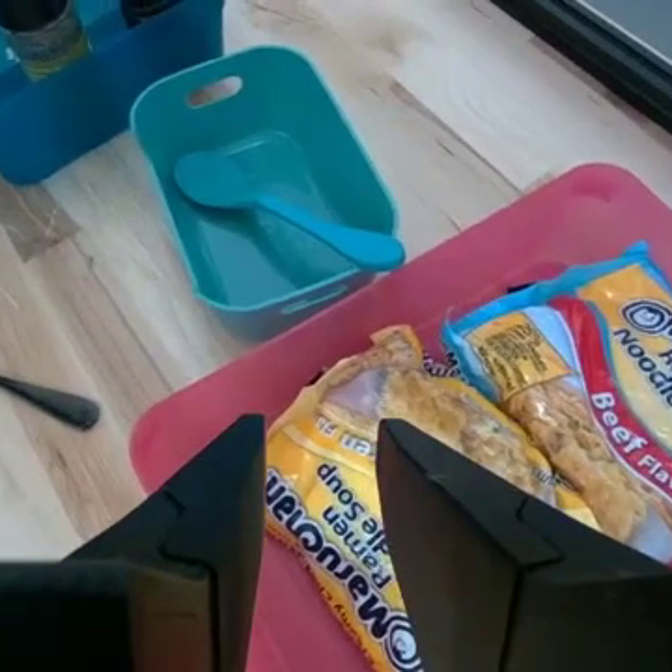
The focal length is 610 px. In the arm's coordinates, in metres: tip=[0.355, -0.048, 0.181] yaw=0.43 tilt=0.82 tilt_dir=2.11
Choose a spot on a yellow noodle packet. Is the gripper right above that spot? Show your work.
Yellow noodle packet: pixel (376, 385)
Where the gripper would land: (336, 548)
Gap right in the picture ≈ 0.021 m
Gap up in the picture ≈ 0.069 m
Picture right, in the arm's axes = (cos(yaw), sin(yaw)) = (cos(0.43), sin(0.43)) = (0.909, 0.417)
Picture up, in the arm's axes = (-sin(yaw), cos(yaw)) = (-0.417, 0.909)
Move = gap right × picture right + gap up × picture up = 0.021 × (0.909, 0.417) + 0.069 × (-0.417, 0.909) = (-0.010, 0.071) m
Goal = tip + move = (0.355, -0.048) + (-0.010, 0.071) = (0.345, 0.023) m
Distance to move = √((-0.010)² + 0.071²) = 0.072 m
Lined up (within 0.02 m)? 0.072 ≥ 0.02, so no
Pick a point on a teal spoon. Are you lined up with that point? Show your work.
Teal spoon: pixel (215, 185)
Where the gripper would land: (336, 548)
Gap right in the picture ≈ -0.063 m
Gap up in the picture ≈ 0.210 m
Picture right, in the arm's axes = (cos(yaw), sin(yaw)) = (cos(0.43), sin(0.43)) = (0.909, 0.417)
Picture up, in the arm's axes = (-sin(yaw), cos(yaw)) = (-0.417, 0.909)
Move = gap right × picture right + gap up × picture up = -0.063 × (0.909, 0.417) + 0.210 × (-0.417, 0.909) = (-0.145, 0.165) m
Goal = tip + move = (0.355, -0.048) + (-0.145, 0.165) = (0.210, 0.117) m
Distance to move = √((-0.145)² + 0.165²) = 0.220 m
Lined up (within 0.02 m)? 0.220 ≥ 0.02, so no
